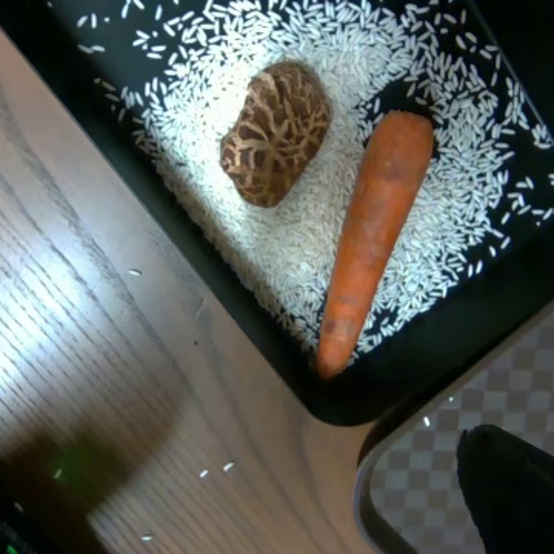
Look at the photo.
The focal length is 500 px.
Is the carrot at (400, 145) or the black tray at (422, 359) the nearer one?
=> The carrot.
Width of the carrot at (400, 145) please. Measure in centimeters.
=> 2.4 cm.
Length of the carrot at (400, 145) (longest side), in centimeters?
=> 13.6 cm.
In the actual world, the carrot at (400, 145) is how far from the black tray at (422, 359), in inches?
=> 4.4 in.
